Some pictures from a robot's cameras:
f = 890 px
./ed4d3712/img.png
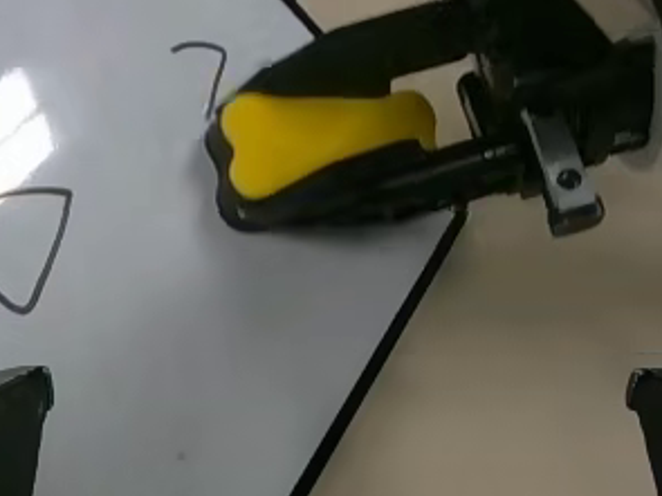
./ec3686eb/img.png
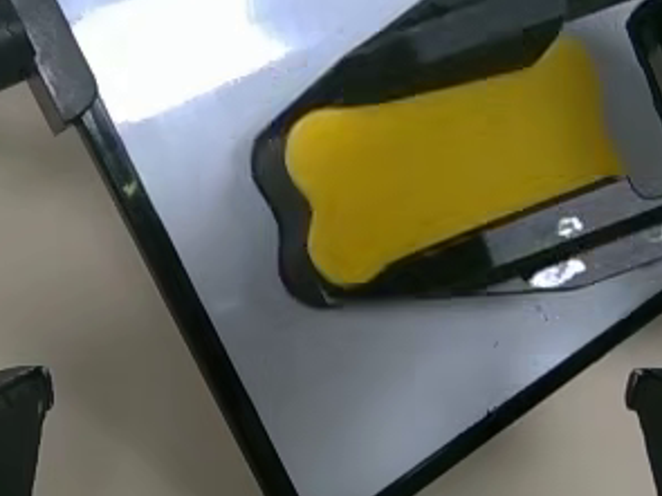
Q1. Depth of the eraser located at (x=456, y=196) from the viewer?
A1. 142 millimetres

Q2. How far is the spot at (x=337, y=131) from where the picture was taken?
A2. 139 millimetres

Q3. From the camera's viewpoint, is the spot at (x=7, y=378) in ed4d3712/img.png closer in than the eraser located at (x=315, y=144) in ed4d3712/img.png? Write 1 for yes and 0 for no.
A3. 1

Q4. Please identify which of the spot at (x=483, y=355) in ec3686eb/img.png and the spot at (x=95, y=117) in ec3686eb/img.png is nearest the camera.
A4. The spot at (x=95, y=117) in ec3686eb/img.png

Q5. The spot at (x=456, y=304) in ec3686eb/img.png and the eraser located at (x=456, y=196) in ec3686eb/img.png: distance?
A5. 22 millimetres

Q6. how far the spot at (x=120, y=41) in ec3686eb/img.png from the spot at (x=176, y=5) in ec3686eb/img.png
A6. 11 millimetres

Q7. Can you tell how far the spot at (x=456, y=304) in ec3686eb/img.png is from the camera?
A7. 155 millimetres

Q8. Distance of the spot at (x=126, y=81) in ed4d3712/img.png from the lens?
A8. 275 millimetres

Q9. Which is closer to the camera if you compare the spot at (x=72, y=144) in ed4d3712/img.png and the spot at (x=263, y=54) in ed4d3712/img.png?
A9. The spot at (x=72, y=144) in ed4d3712/img.png

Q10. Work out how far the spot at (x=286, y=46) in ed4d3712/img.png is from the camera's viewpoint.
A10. 307 millimetres

